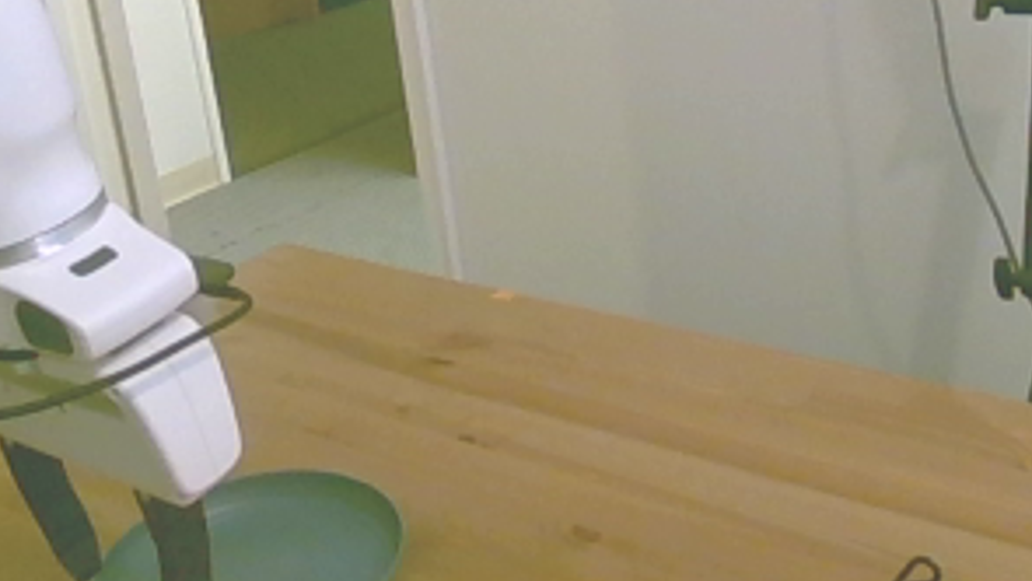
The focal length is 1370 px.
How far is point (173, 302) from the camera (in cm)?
59.5
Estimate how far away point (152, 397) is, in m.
0.579
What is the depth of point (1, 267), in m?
0.590
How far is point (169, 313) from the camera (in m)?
0.594
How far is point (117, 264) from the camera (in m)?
0.600
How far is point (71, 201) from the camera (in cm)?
60.4
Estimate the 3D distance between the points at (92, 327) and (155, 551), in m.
0.141
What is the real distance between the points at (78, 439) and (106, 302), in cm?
9.5
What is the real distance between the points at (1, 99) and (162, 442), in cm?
16.0
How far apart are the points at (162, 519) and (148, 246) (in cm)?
12.9
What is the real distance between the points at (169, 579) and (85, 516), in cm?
9.6
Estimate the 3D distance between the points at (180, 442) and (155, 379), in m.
0.030
